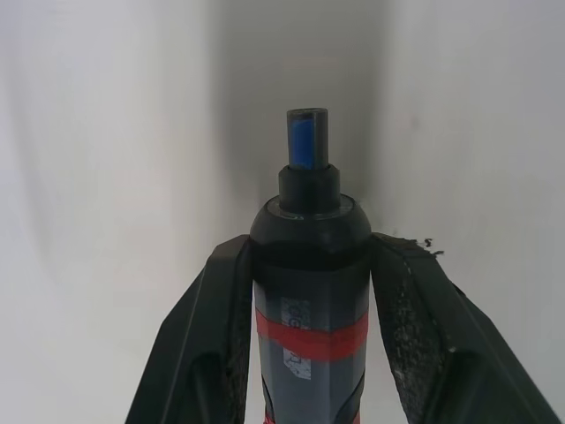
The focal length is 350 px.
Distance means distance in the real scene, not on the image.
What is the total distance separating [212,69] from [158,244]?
67mm

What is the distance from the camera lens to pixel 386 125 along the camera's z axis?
10.2 centimetres

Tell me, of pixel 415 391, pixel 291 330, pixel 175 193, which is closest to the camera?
pixel 415 391

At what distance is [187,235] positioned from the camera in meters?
0.128

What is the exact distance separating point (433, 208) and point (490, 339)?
0.051 meters

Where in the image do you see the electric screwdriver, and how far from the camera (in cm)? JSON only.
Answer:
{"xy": [310, 221], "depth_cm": 8.8}

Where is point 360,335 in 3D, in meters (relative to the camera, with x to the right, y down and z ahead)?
(0.022, 0.034, 0.097)

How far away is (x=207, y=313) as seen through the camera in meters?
0.067

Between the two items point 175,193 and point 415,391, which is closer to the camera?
point 415,391

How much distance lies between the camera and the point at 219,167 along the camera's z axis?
0.380 ft

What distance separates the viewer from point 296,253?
3.38 inches

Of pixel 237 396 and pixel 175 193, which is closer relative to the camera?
pixel 237 396

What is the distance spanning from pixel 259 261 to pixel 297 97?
49 mm

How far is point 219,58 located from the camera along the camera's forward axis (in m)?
0.105

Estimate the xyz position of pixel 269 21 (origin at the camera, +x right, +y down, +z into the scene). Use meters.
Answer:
(-0.003, -0.055, 0.099)

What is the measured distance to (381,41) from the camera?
0.095m

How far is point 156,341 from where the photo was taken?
65 millimetres

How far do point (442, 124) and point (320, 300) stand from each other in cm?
6.2
